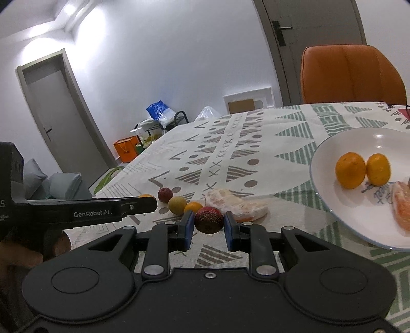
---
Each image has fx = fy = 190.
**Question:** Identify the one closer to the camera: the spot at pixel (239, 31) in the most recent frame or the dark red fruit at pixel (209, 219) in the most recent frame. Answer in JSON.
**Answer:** {"result": "dark red fruit at pixel (209, 219) in the most recent frame"}

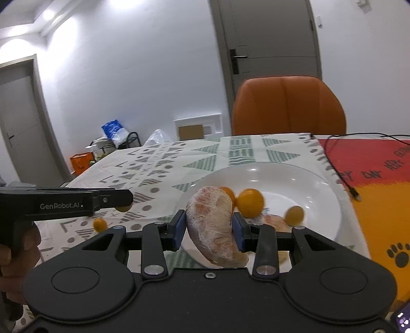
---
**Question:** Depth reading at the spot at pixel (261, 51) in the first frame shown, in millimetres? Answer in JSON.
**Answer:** {"result_mm": 1366}

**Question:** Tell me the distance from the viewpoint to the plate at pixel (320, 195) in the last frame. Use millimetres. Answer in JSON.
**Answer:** {"result_mm": 223}

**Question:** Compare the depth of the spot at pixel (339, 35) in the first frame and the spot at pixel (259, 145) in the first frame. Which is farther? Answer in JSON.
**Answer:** {"result": "spot at pixel (339, 35) in the first frame"}

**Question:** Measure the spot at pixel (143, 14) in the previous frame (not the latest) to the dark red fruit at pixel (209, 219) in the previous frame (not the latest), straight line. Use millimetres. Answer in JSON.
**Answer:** {"result_mm": 2190}

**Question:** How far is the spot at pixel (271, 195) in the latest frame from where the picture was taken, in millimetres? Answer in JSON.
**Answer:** {"result_mm": 278}

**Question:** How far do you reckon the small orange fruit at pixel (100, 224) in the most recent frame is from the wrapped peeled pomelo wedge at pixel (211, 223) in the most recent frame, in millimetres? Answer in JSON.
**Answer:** {"result_mm": 241}

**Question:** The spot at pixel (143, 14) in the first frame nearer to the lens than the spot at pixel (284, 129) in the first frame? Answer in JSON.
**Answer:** {"result": false}

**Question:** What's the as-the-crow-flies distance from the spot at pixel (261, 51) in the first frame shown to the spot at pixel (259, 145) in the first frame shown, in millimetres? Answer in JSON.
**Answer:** {"result_mm": 1440}

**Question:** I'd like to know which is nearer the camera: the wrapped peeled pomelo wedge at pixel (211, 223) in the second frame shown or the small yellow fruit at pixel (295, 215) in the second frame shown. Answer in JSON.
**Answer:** {"result": "wrapped peeled pomelo wedge"}

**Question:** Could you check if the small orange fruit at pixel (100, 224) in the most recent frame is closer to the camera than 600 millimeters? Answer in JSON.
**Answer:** {"result": true}

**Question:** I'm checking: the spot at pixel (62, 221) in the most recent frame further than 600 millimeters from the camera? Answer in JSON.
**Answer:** {"result": false}

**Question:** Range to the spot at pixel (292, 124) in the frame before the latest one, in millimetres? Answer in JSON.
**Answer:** {"result_mm": 373}

